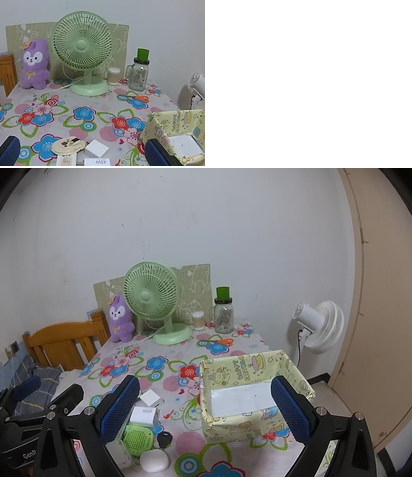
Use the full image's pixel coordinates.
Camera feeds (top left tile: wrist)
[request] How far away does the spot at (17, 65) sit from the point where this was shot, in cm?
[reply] In this image, the depth of the spot at (17, 65) is roughly 64.9 cm.
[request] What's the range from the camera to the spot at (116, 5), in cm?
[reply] From the viewpoint of this photo, the spot at (116, 5) is 64.1 cm away.
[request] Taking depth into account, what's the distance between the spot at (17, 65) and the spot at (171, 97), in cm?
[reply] The direct distance between the spot at (17, 65) and the spot at (171, 97) works out to 93.7 cm.
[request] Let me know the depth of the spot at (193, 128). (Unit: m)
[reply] The depth of the spot at (193, 128) is 0.391 m.
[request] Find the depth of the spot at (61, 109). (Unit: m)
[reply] The distance between the lens and the spot at (61, 109) is 0.488 m.
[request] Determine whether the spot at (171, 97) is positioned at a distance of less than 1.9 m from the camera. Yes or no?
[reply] yes
